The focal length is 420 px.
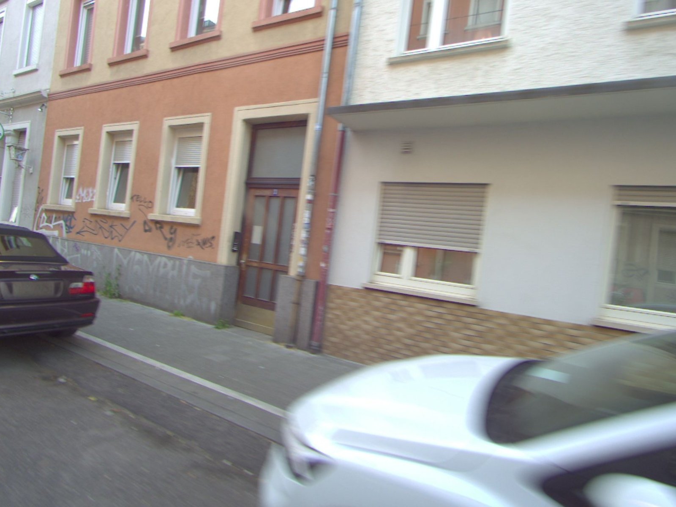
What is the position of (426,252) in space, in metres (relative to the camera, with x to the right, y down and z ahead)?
(1.23, -0.02, 5.74)

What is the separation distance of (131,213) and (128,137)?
1807mm

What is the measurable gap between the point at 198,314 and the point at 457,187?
486 centimetres

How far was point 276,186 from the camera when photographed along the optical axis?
23.2 feet

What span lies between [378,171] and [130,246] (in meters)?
5.81

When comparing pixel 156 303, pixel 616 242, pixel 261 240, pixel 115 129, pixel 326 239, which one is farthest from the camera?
pixel 115 129

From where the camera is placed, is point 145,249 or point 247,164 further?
point 145,249

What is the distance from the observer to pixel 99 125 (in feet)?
32.3

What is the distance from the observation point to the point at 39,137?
11.4 m

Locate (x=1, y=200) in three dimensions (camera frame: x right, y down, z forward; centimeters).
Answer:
(-1030, -157, 1304)

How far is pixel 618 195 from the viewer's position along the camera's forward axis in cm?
435

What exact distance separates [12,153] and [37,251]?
7.94 meters

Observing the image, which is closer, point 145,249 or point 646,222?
point 646,222

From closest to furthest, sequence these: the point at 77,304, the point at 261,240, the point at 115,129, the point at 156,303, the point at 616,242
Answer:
the point at 616,242 → the point at 77,304 → the point at 261,240 → the point at 156,303 → the point at 115,129

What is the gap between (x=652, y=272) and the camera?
4.38 m

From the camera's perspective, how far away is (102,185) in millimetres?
9690

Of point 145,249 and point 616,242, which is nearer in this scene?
point 616,242

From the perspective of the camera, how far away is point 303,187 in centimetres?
647

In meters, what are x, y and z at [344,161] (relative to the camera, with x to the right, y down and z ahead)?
(0.10, -1.30, 6.17)

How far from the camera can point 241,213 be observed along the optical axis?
7.44 m

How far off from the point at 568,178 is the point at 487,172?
89 centimetres

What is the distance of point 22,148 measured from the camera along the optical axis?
12393mm

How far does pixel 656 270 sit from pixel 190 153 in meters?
7.73
